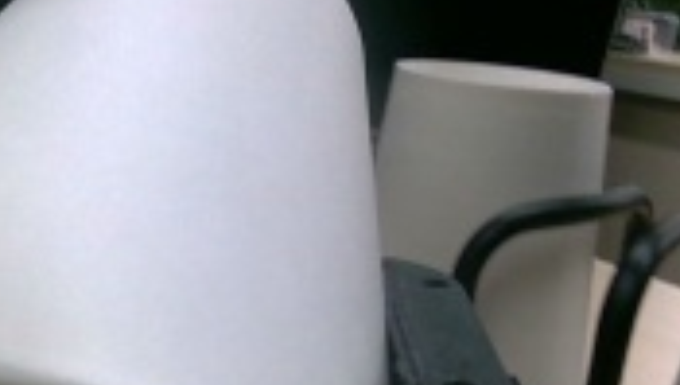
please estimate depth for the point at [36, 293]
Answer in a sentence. In this image, the depth of the point at [36, 293] is roughly 60 mm.
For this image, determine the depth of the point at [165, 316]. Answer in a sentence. In camera coordinates, the point at [165, 316] has a depth of 64 mm.
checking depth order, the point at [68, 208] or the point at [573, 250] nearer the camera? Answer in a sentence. Between the point at [68, 208] and the point at [573, 250], the one that comes first in depth is the point at [68, 208].
